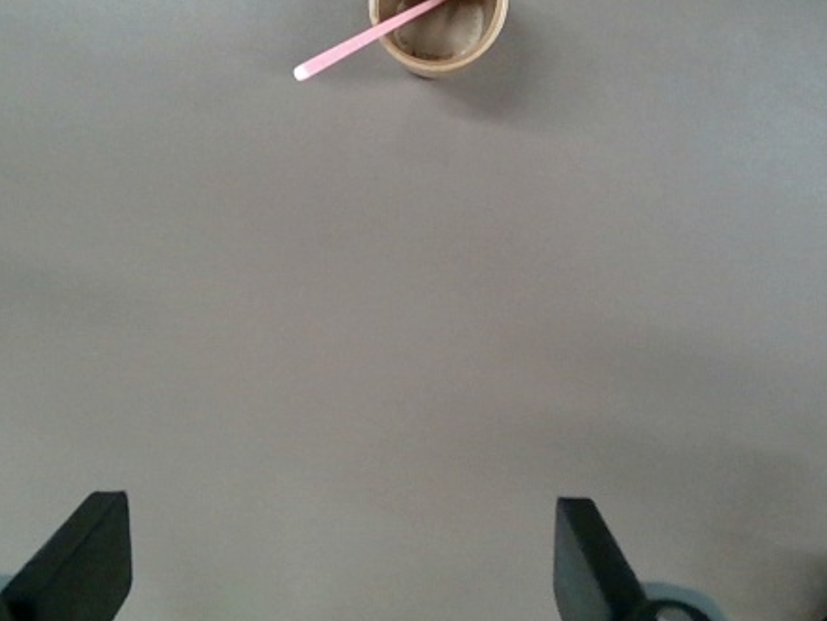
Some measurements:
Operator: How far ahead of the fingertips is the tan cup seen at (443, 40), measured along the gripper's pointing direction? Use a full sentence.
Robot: The remaining forward travel before the fingers are even with the tan cup seen at (443, 40) is 398 millimeters.
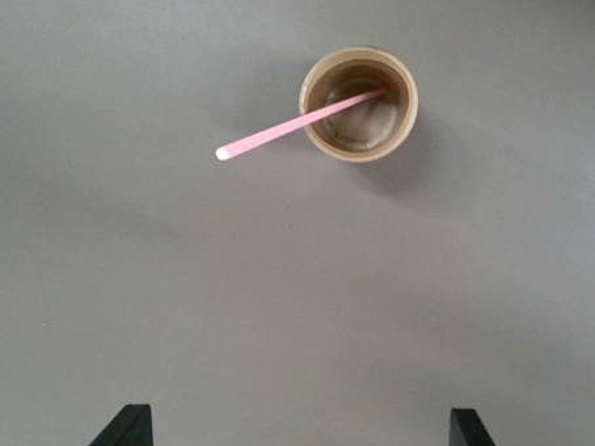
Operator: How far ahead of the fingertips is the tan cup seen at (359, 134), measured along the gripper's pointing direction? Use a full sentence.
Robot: The remaining forward travel before the fingers are even with the tan cup seen at (359, 134) is 317 millimeters.
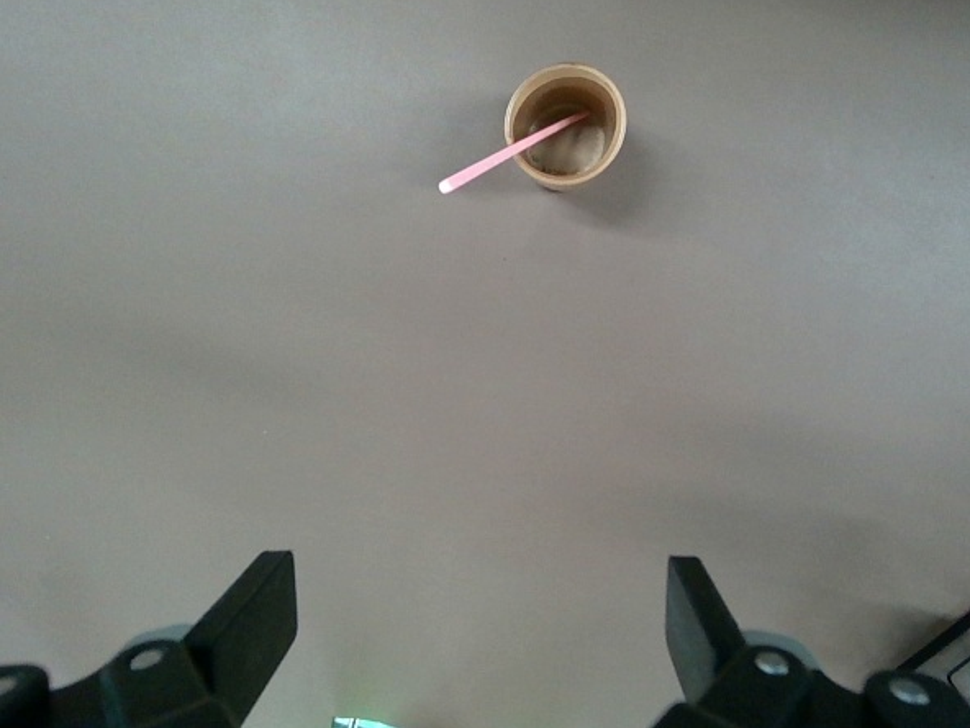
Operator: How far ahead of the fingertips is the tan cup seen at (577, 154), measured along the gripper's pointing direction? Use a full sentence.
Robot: The remaining forward travel before the fingers are even with the tan cup seen at (577, 154) is 398 millimeters.
